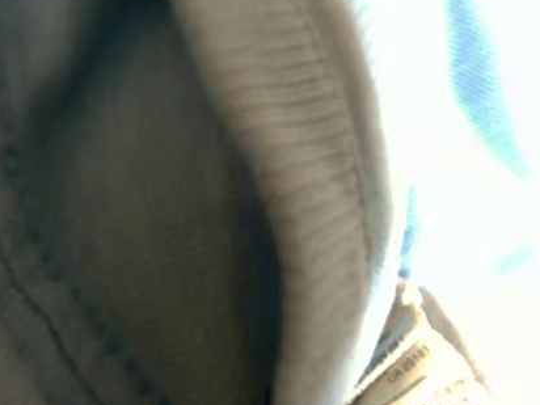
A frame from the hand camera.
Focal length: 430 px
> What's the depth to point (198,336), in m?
0.105
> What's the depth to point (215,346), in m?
0.106
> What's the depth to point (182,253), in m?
0.101
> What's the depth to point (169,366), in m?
0.104
